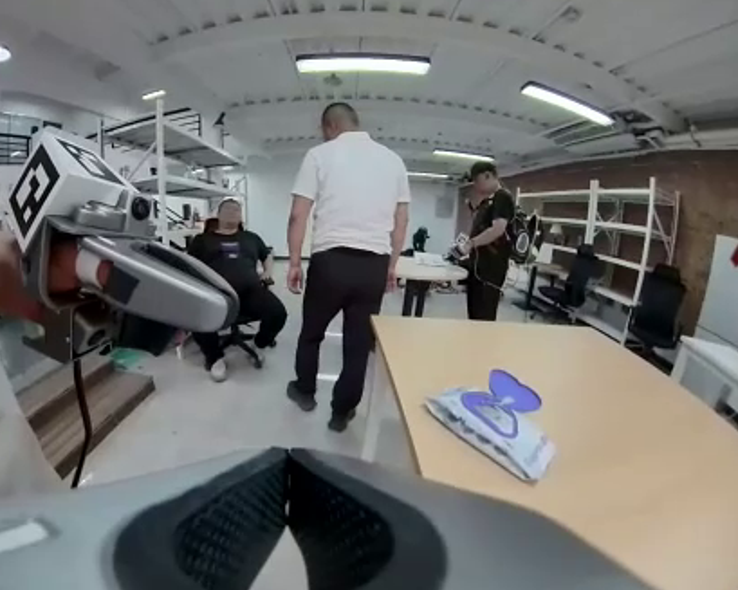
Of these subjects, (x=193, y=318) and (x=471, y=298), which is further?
(x=471, y=298)

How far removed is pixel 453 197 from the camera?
6294 millimetres

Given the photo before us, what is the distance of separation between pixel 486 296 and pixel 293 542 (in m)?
2.099

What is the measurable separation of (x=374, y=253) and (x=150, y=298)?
4.251ft

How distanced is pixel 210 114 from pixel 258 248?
2.648m

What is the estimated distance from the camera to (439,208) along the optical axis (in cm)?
628.0

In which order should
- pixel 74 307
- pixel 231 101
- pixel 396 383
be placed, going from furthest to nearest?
pixel 231 101 → pixel 396 383 → pixel 74 307

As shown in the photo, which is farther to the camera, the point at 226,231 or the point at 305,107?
the point at 305,107

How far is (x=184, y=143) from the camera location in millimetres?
1964

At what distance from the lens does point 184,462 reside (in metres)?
0.972

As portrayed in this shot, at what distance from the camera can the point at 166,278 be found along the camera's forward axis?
4.80 inches

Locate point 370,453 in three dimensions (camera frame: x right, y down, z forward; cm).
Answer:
(3.8, 71.5, 113.8)

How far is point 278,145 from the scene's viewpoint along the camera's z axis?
5.047 meters

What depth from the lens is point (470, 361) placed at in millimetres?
731

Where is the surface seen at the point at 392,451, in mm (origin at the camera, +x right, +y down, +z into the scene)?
(159, 826, 1349)

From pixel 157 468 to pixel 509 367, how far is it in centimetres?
150.8

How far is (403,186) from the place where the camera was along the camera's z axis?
4.764 feet

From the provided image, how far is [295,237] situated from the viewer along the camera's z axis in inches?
51.21

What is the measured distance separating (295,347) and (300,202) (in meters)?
1.437

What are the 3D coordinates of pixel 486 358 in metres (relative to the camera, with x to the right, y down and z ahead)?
(0.332, 0.170, 0.760)

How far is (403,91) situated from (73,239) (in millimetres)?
4434

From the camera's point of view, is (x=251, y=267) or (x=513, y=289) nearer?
(x=251, y=267)

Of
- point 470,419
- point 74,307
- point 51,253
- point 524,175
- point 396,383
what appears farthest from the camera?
point 524,175
